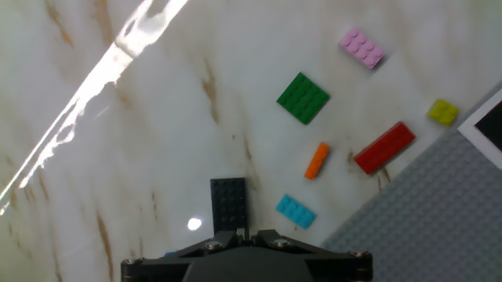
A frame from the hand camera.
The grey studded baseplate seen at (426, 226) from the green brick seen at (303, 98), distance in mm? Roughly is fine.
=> Approximately 146 millimeters
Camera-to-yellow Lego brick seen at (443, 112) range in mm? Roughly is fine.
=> Approximately 272 millimeters
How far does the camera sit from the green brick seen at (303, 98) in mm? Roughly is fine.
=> Approximately 293 millimeters
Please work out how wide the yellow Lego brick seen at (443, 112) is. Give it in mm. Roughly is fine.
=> Approximately 18 millimeters
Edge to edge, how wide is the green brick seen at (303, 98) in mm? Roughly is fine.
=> Approximately 33 millimeters
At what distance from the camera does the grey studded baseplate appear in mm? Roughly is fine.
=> Approximately 294 millimeters
